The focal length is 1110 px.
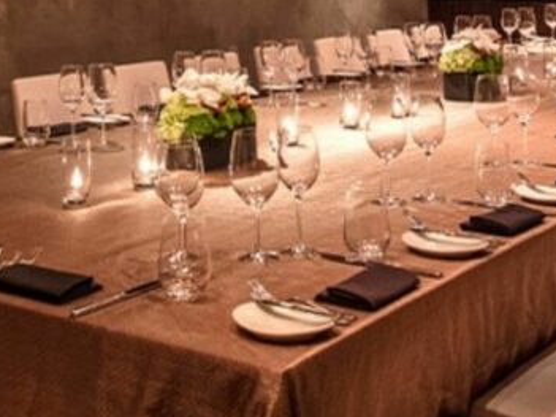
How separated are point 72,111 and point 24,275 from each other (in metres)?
1.72

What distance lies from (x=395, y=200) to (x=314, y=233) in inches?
12.3

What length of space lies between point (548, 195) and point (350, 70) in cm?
259

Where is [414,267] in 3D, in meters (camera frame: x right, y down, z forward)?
(0.24, 0.10, 2.08)

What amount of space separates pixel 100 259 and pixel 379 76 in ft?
9.97

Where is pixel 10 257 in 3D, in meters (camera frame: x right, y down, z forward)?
(-0.52, 0.10, 2.13)

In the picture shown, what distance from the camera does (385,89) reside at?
449cm

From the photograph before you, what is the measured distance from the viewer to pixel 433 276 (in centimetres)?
202

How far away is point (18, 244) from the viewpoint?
7.32 ft

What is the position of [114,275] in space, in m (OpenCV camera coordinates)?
(-0.30, 0.12, 2.01)

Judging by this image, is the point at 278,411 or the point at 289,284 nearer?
the point at 278,411

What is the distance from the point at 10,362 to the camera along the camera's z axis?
186 centimetres

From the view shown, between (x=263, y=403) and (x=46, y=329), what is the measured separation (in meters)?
0.43

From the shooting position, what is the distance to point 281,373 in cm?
155

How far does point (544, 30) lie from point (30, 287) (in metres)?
7.13

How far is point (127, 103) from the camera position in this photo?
4.56 meters

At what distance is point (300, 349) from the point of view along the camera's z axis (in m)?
1.65

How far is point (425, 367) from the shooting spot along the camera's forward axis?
1996 millimetres

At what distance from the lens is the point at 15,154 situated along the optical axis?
3241 millimetres
